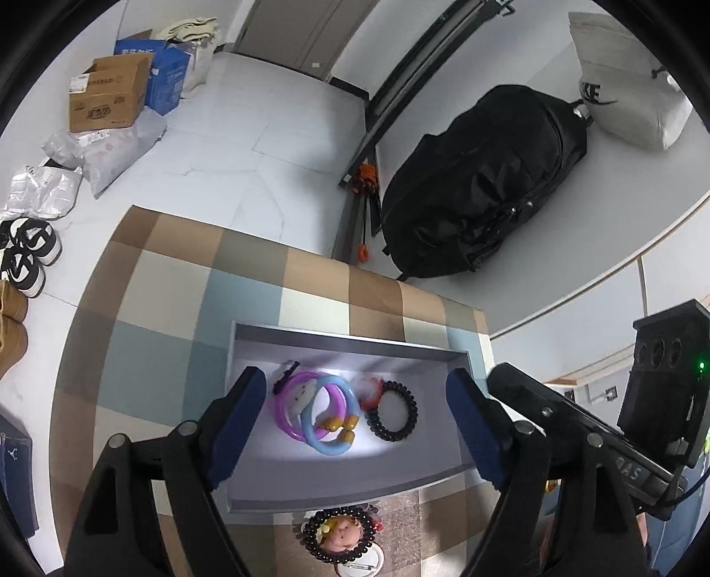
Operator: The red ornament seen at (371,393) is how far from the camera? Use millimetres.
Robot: 207 mm.
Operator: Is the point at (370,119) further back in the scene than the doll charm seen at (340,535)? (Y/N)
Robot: Y.
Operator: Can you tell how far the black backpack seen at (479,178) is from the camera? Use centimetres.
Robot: 35.7 cm.
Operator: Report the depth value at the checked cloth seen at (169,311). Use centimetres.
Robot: 16.6 cm.
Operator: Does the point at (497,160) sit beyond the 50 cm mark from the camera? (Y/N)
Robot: N.
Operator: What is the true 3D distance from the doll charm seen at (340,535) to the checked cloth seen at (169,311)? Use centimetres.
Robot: 19.9 cm.
